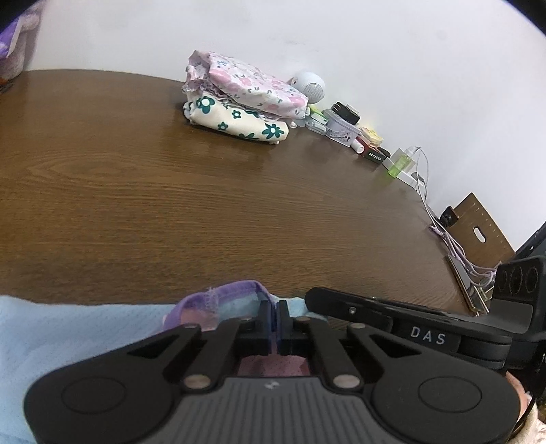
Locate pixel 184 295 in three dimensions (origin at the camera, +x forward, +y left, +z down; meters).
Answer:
(0.156, 0.057, 0.031)

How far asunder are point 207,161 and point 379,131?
721 millimetres

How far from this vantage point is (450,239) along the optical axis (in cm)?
63.5

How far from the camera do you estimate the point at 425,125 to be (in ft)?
2.581

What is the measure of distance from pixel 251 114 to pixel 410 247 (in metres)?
0.351

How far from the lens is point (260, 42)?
0.421 m

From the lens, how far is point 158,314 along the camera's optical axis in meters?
0.128

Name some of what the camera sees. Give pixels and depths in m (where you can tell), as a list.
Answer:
- purple hem (218,294)
- brown wooden table (205,205): 0.222 m

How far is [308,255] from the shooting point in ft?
0.814

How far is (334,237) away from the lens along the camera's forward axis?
295 mm

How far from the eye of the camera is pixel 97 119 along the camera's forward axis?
8.77 inches

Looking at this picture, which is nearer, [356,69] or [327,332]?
[327,332]

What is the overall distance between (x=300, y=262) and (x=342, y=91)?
59.6cm

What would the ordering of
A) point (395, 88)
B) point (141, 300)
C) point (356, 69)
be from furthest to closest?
point (395, 88) → point (356, 69) → point (141, 300)

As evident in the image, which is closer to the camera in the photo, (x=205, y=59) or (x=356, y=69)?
(x=205, y=59)

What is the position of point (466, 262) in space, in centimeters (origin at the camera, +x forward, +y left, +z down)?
(58.7, -56.9, 4.3)

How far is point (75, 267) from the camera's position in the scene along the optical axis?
125 mm

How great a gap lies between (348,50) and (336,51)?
0.124 ft
